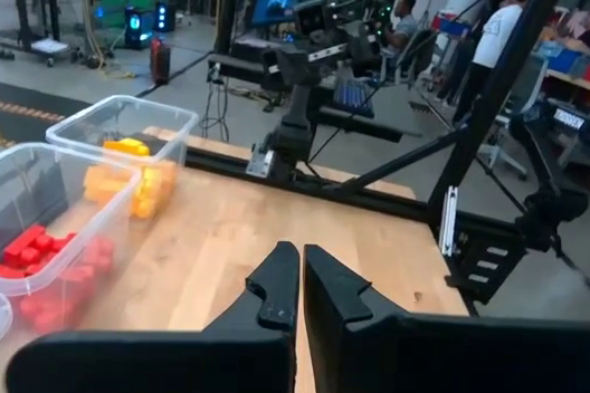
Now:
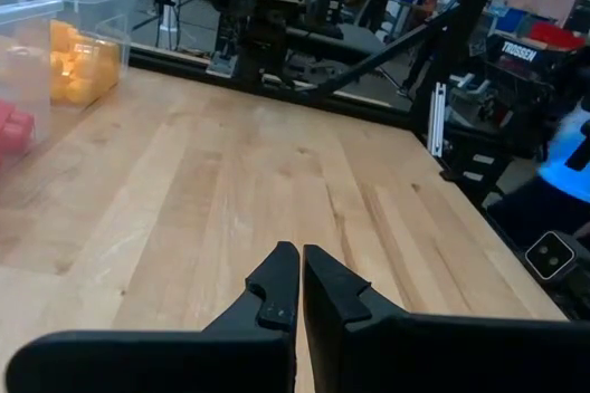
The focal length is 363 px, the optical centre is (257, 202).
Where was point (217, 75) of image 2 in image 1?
[255, 175]
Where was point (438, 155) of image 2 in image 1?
[448, 254]
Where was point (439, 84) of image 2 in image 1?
[452, 187]
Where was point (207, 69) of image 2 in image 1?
[247, 169]
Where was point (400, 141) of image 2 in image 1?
[413, 239]
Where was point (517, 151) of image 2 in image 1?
[531, 243]
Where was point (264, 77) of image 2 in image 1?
[295, 175]
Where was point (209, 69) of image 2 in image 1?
[248, 169]
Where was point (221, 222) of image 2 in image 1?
hidden
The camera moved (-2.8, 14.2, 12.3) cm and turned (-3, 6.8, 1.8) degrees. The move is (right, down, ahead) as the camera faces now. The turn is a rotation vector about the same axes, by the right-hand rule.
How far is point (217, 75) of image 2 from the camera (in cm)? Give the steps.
Match in image 1: (255, 175)
Lens distortion: small
With the camera's turn undone = (255, 175) rotated by (3, -6.8, -1.8) degrees = (210, 156)
Shift in y = 156 − 75 = 81 px
Pixels from centre = 156 − 202 = -46 px
Depth = (focal length × move down − pixels from centre × move ahead) ÷ shift = (363 × 14.2 − (-46) × 12.3) ÷ 81 = (5154.6 − (-565.8)) ÷ 81 = 5720.4 ÷ 81 = 70.6 cm
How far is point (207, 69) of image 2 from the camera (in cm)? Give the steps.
Match in image 1: (247, 169)
Lens distortion: small
With the camera's turn undone = (247, 169) rotated by (3, -6.8, -1.8) degrees = (202, 150)
Shift in y = 150 − 69 = 81 px
Pixels from centre = 150 − 202 = -52 px
Depth = (focal length × move down − pixels from centre × move ahead) ÷ shift = (363 × 14.2 − (-52) × 12.3) ÷ 81 = (5154.6 − (-639.6)) ÷ 81 = 5794.2 ÷ 81 = 71.5 cm
